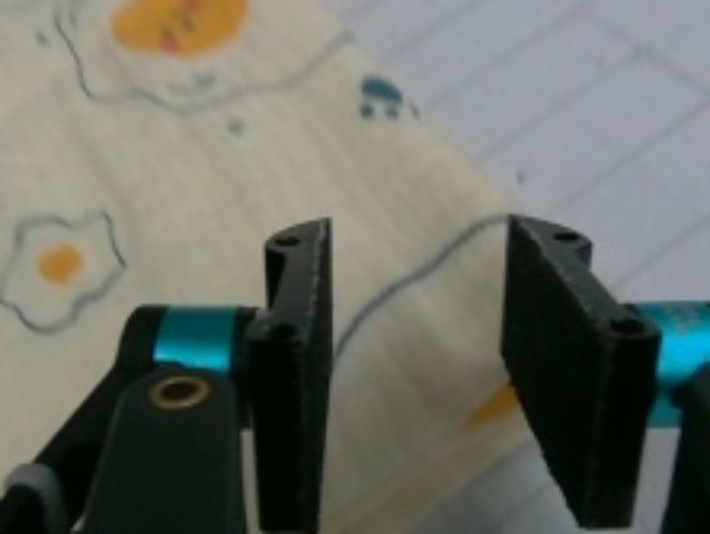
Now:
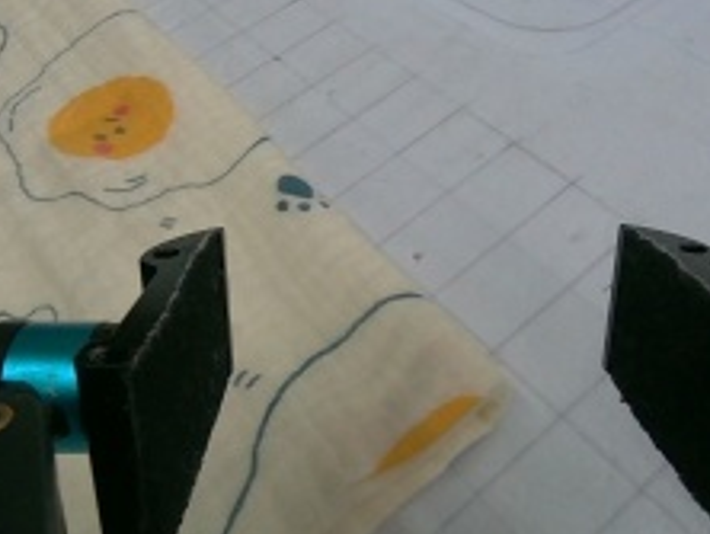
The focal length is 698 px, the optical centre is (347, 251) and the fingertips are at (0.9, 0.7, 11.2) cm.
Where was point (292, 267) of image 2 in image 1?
[375, 180]
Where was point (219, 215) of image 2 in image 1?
[294, 121]
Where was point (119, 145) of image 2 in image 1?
[187, 42]
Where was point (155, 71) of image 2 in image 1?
out of view
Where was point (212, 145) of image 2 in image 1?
[289, 42]
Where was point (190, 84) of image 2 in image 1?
out of view
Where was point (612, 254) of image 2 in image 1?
out of view
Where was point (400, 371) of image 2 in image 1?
[498, 308]
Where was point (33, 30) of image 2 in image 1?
out of view
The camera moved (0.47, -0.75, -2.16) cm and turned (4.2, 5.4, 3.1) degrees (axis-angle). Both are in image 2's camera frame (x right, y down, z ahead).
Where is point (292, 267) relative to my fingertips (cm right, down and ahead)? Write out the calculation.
Match in image 1: (375, 180)
Lens distortion: small
Without the rotation = (375, 180) rotated by (-4.2, -5.4, -3.1) degrees = (307, 232)
Parallax in y = 232 − 267 = -35 px
Pixels from centre = 232 − 251 = -19 px
Depth = (focal length × move down − pixels from centre × move ahead) ÷ parallax = (698 × (-0.75) − (-19) × (-2.16)) ÷ (-35) = (-523.5 − 41.04) ÷ (-35) = -564.54 ÷ (-35) = 16.1 cm
Right of the camera = (x − centre x) × depth ÷ focal length = (292 − 347) × 16.1 ÷ 698 = -1.3 cm
Down from the camera = (y − centre y) × depth ÷ focal length = (267 − 251) × 16.1 ÷ 698 = 0.4 cm
Offset = (right, down, depth) − fingertips = (-1.3, 0.4, 16.1) − (0.9, 0.7, 11.2) = (-2.2, -0.3, 4.9) cm
If I closed now, would that point be between the fingertips? no
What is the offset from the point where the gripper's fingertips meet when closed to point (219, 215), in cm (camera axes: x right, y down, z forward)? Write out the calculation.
Match in image 1: (294, 121)
Lens distortion: small
Without the rotation = (294, 121) rotated by (-4.2, -5.4, -3.1) degrees = (222, 177)
Parallax in y = 177 − 215 = -38 px
Pixels from centre = 177 − 251 = -74 px
Depth = (focal length × move down − pixels from centre × move ahead) ÷ parallax = (698 × (-0.75) − (-74) × (-2.16)) ÷ (-38) = (-523.5 − 159.84) ÷ (-38) = -683.34 ÷ (-38) = 18.0 cm
Right of the camera = (x − centre x) × depth ÷ focal length = (219 − 347) × 18.0 ÷ 698 = -3.3 cm
Down from the camera = (y − centre y) × depth ÷ focal length = (215 − 251) × 18.0 ÷ 698 = -0.9 cm
Offset = (right, down, depth) − fingertips = (-3.3, -0.9, 18.0) − (0.9, 0.7, 11.2) = (-4.2, -1.6, 6.8) cm
If I closed now, would that point be between the fingertips? no
